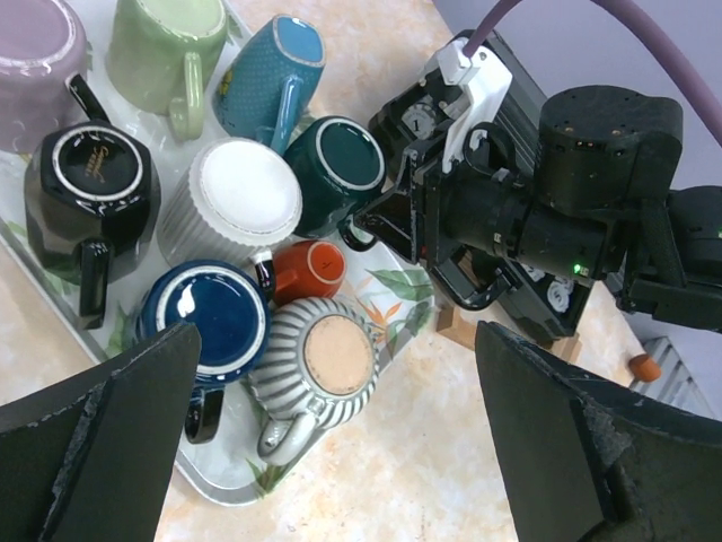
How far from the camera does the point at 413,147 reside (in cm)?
34.4

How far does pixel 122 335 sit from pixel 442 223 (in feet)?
0.819

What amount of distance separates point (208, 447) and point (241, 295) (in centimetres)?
12.9

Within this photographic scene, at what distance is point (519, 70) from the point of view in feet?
1.761

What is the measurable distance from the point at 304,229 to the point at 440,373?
8.17 inches

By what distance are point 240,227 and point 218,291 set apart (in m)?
0.045

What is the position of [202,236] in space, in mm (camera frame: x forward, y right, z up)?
(329, -109, 24)

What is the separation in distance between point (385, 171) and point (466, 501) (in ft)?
1.076

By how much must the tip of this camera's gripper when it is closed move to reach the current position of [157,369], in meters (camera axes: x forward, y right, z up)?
(-0.036, -0.040, -0.004)

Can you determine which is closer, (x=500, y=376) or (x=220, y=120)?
(x=500, y=376)

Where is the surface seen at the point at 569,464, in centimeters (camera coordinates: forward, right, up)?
(9.2, 3.9, -3.6)

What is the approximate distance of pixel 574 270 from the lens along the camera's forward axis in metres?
0.318

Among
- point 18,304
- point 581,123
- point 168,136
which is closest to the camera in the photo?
point 581,123

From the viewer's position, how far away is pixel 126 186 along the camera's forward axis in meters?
0.274

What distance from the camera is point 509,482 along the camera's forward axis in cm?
12.4

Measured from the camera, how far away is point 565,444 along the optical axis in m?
0.093

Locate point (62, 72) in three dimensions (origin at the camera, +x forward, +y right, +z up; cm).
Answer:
(30.5, -19.5, 12.9)

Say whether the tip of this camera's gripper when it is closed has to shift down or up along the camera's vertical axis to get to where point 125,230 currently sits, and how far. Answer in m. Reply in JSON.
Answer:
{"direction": "up", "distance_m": 0.044}

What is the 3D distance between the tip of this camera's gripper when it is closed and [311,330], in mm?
205

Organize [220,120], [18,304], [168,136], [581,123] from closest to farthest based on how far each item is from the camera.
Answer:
[581,123] < [18,304] < [168,136] < [220,120]

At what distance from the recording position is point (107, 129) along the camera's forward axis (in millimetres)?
276

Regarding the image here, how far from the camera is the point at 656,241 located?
27.8cm

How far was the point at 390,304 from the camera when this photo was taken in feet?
1.651

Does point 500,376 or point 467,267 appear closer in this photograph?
point 500,376

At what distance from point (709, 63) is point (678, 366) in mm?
439

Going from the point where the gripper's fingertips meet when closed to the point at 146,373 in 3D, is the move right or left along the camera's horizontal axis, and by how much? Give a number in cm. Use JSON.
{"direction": "left", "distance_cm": 4.0}

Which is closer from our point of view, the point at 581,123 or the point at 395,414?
the point at 581,123
